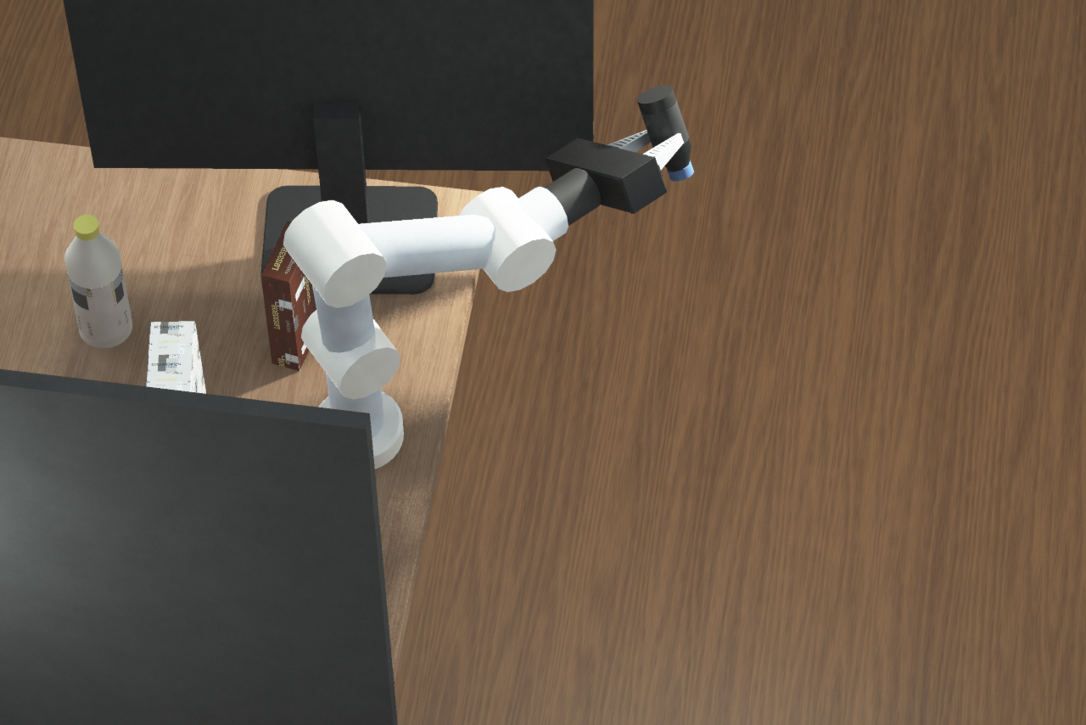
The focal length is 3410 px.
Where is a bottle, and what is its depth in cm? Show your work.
Position in the image: (666, 127)
Opposite edges: (652, 88), (683, 179)
Span in pixels = sqrt((683 - 652)^2 + (179 - 88)^2) = 96 px
True span: about 11.8 cm
Distance = focal length * true span / span in pixels = 3410 * 11.8 / 96 = 419.1 cm
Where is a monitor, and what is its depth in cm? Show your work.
Position in the image: (334, 92)
Opposite edges: (88, 137), (592, 137)
Span in pixels = 592 - 88 = 504 px
True span: about 61.9 cm
Distance = focal length * true span / span in pixels = 3410 * 61.9 / 504 = 418.8 cm
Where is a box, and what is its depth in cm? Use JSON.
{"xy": [286, 306], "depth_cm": 413.4}
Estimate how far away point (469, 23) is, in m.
4.010
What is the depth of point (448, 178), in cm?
557.3
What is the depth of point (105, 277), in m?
4.153
